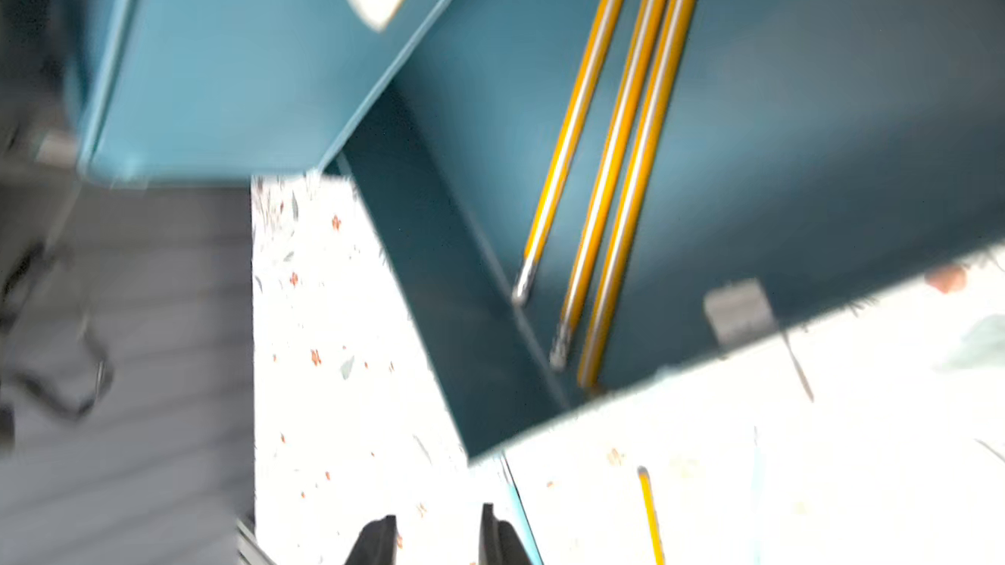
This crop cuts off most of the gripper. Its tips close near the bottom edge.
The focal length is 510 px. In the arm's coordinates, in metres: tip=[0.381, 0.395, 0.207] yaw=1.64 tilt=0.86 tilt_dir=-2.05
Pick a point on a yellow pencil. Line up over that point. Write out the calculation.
Yellow pencil: at (551, 195)
Going straight down, the gripper lands at: (742, 359)
Gap right in the picture ≈ -0.051 m
Gap up in the picture ≈ 0.068 m
Picture right, in the arm's axes = (cos(yaw), sin(yaw)) = (cos(1.64), sin(1.64)) = (-0.069, 0.998)
Picture up, in the arm's axes = (-sin(yaw), cos(yaw)) = (-0.998, -0.069)
Move = gap right × picture right + gap up × picture up = -0.051 × (-0.069, 0.998) + 0.068 × (-0.998, -0.069) = (-0.064, -0.056) m
Goal = tip + move = (0.381, 0.395) + (-0.064, -0.056) = (0.317, 0.339) m
Distance to move = √((-0.064)² + (-0.056)²) = 0.085 m
Already lined up (within 0.02 m)? 0.085 ≥ 0.02, so no
